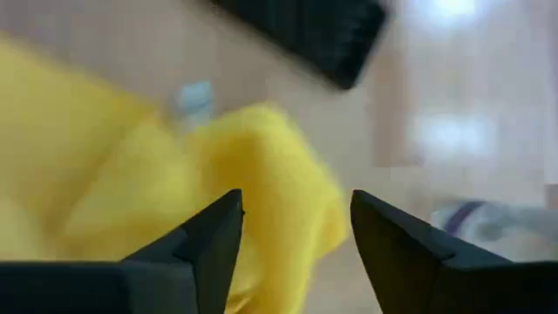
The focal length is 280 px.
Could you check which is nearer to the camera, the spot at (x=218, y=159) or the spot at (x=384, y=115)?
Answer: the spot at (x=218, y=159)
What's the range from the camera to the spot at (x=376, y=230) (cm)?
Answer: 8.6 cm
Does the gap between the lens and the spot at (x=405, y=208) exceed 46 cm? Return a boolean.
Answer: false
